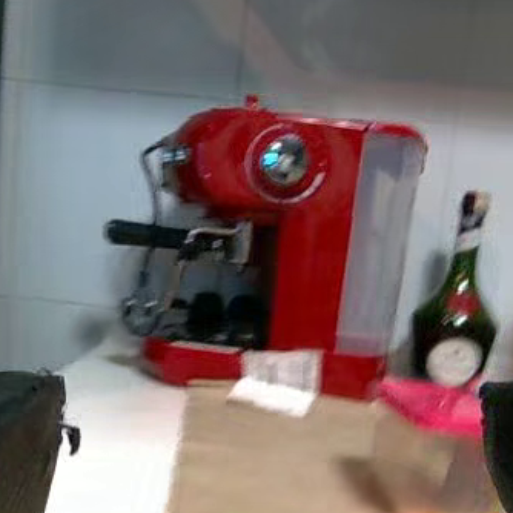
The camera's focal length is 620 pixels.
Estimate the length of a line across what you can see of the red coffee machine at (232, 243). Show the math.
Physical span ≈ 32.2 cm
Endpoints: (110, 221), (402, 274)
Apparent span = √((402 − 110)² + (274 − 221)²) = 297 px
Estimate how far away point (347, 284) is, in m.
0.60
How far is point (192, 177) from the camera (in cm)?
60.8
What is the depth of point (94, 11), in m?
0.81
